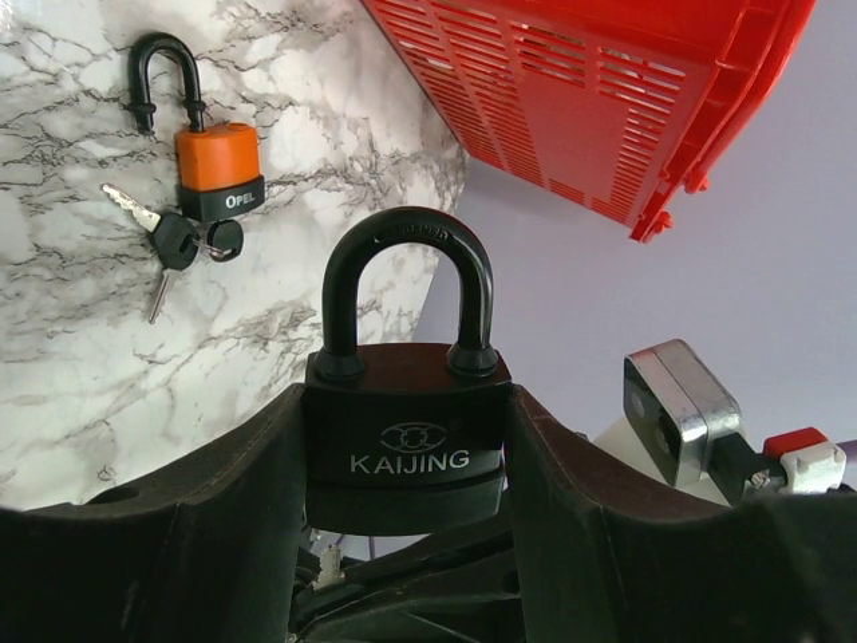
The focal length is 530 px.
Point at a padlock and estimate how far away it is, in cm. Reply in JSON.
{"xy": [403, 418], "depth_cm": 12.7}
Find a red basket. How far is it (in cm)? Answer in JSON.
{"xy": [608, 101], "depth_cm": 30.1}
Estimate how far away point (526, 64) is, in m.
0.31
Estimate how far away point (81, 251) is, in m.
0.23
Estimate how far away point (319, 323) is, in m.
0.47
